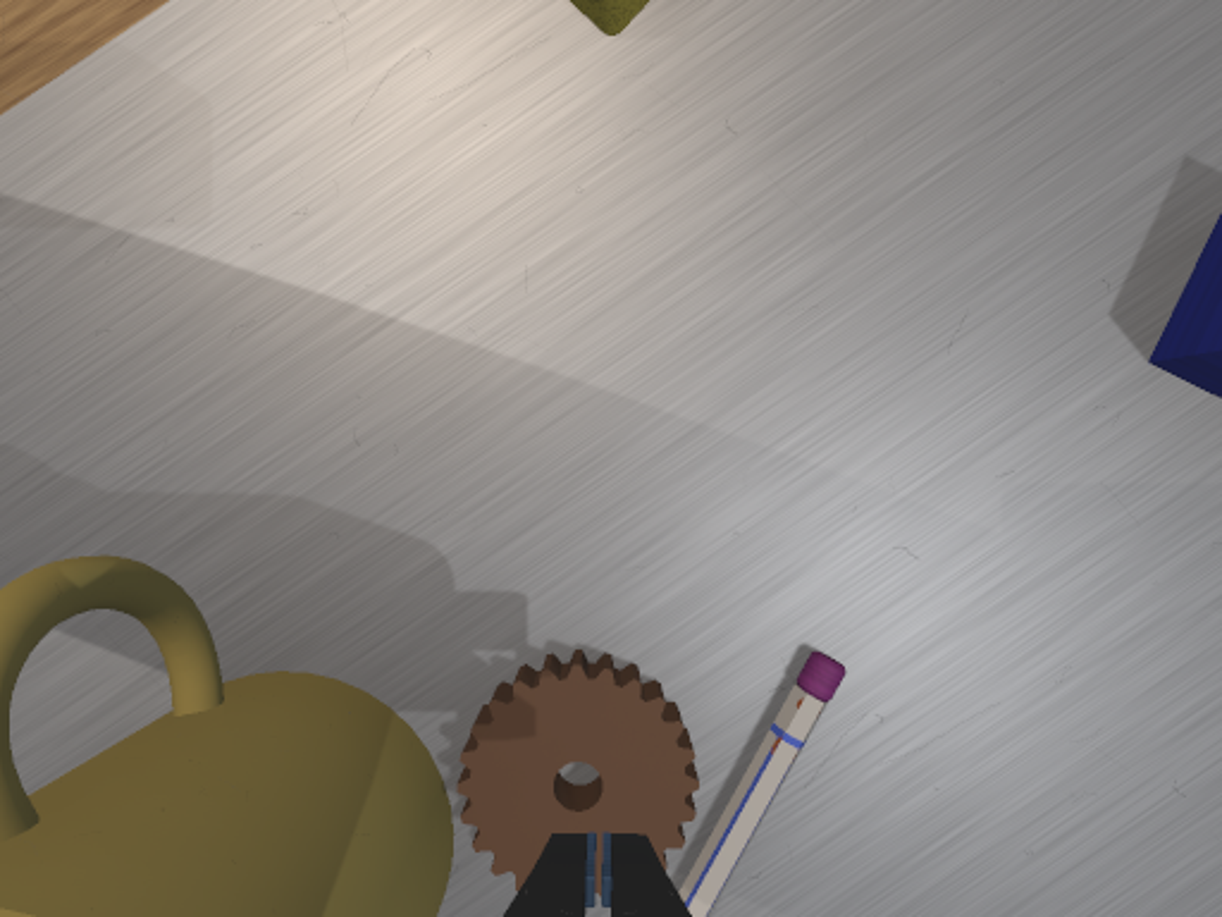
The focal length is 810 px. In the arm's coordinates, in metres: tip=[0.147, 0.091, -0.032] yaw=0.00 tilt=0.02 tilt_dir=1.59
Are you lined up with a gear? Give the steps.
Gear: pixel (562, 734)
Going straight down, the gripper lands at: (600, 749)
Error right in the picture ~ -0.009 m
Error up in the picture ~ 0.004 m
Picture right, in the arm's axes = (cos(yaw), sin(yaw)) = (cos(0.00), sin(0.00)) = (1.000, 0.000)
Picture up, in the arm's axes = (-sin(yaw), cos(yaw)) = (0.000, 1.000)
Move = error right * picture right + error up * picture up = -0.009 * (1.000, 0.000) + 0.004 * (0.000, 1.000) = (-0.009, 0.004) m
Target = tip + move = (0.147, 0.091) + (-0.009, 0.004) = (0.138, 0.095) m
Distance to move = sqrt((-0.009)**2 + 0.004**2) = 0.010 m
Lined up (within 0.02 m)? 0.010 < 0.02, so yes
